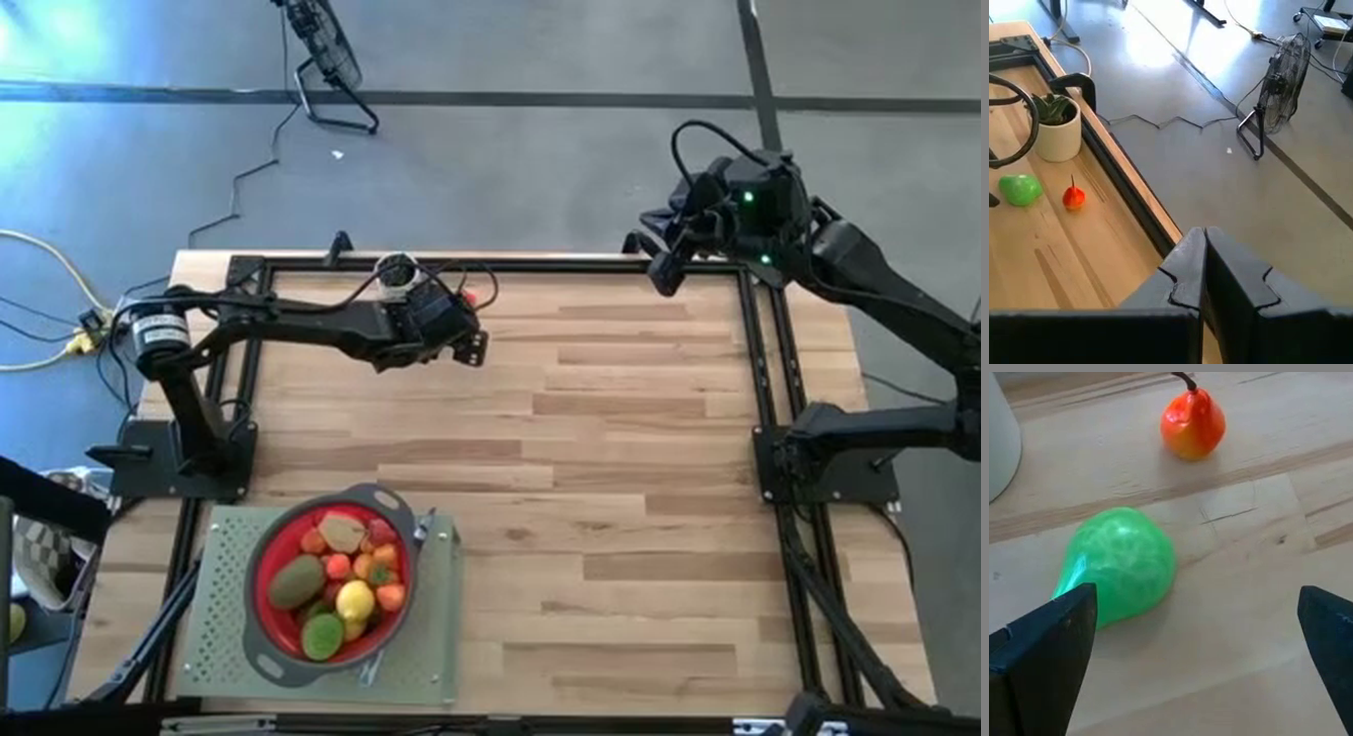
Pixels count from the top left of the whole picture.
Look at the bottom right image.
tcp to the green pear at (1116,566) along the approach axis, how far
Moving straight along its axis, the tool tip reaches the level of the green pear at (1116,566) after 1.5 in.
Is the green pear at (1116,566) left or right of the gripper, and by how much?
Measured sideways from the fingers, the position of the green pear at (1116,566) is 1.2 in left.
